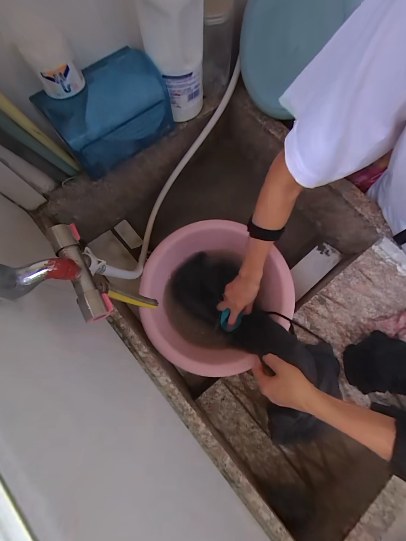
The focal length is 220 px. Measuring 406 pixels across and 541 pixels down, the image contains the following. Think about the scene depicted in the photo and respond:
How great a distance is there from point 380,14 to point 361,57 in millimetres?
24

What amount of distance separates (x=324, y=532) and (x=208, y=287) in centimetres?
49.0

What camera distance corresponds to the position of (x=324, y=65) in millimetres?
223

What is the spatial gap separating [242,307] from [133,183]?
42.7 cm

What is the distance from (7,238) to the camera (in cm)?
53.8

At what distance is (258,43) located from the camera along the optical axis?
0.542m

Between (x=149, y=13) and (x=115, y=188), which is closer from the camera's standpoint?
(x=149, y=13)

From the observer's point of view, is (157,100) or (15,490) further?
(157,100)

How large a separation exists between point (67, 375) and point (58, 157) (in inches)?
16.83

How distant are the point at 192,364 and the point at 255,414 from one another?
0.173 metres

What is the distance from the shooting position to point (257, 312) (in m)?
0.575

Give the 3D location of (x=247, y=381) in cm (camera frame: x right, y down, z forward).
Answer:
(9.8, 24.7, 50.0)

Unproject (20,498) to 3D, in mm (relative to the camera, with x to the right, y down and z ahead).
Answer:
(-90, 113, 111)

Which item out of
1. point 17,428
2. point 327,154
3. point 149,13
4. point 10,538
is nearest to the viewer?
point 10,538

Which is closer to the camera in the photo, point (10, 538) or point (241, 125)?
point (10, 538)

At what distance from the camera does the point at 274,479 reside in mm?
459

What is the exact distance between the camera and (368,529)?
1.146ft

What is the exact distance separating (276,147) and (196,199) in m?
0.317

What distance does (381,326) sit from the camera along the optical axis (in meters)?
0.481

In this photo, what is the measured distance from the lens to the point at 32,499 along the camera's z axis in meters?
0.116

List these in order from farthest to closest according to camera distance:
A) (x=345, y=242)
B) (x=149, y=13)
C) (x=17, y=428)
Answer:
(x=345, y=242)
(x=149, y=13)
(x=17, y=428)

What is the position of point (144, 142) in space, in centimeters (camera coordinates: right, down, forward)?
(-12.5, -27.3, 48.0)

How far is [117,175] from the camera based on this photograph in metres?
0.532
